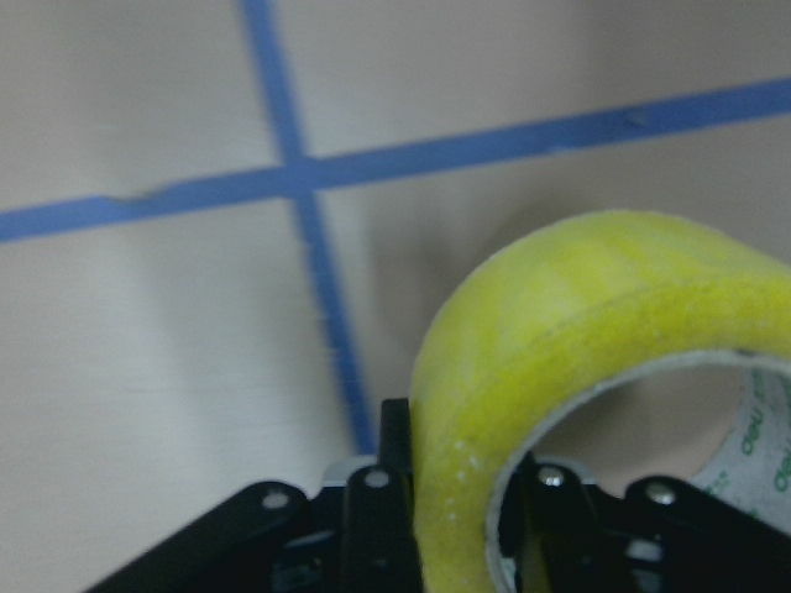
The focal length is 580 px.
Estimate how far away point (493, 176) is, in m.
0.18
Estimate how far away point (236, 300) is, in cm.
19.6
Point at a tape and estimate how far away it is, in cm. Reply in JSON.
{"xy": [606, 299], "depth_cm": 9.9}
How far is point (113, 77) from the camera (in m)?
0.17
